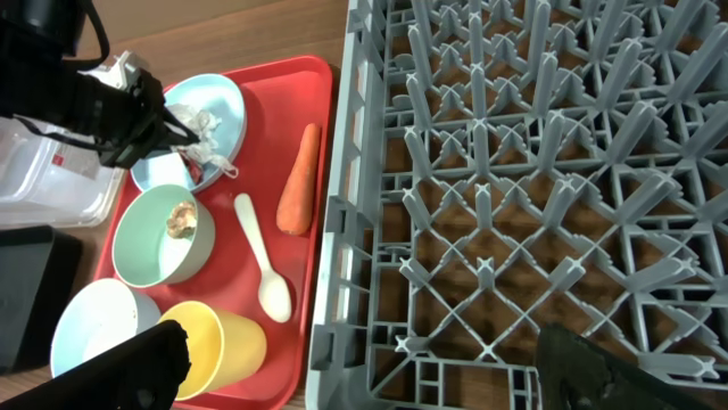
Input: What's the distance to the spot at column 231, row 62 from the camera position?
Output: 532 millimetres
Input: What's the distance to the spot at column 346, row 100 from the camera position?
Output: 308 millimetres
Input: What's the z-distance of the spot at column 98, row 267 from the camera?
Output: 463 millimetres
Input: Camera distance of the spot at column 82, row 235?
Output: 509 millimetres
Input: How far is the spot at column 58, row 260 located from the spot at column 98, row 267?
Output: 54 millimetres
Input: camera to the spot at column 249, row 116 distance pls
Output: 475 millimetres
